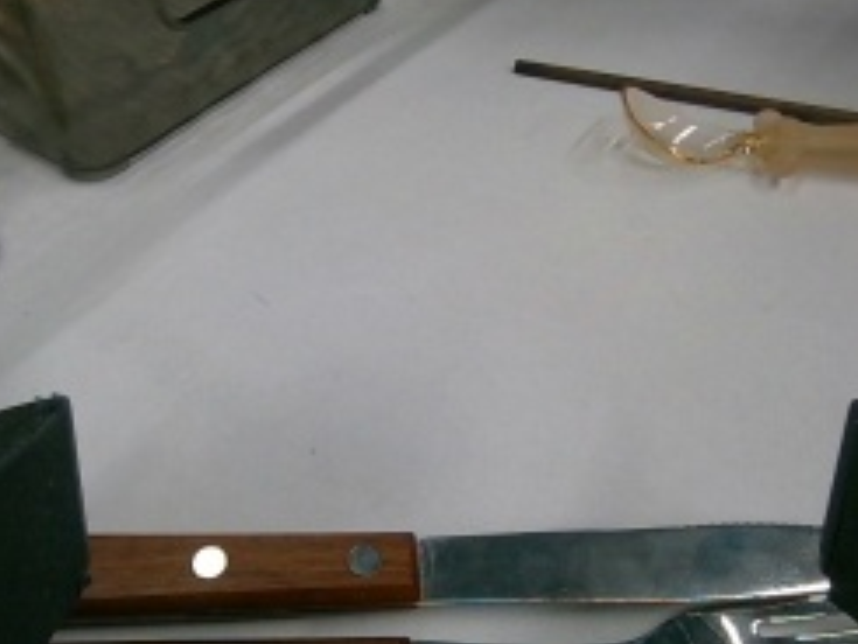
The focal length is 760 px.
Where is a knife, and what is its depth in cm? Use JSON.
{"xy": [169, 575], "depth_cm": 13.2}
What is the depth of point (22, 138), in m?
0.21
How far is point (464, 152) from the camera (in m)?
0.23
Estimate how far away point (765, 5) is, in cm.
31.9
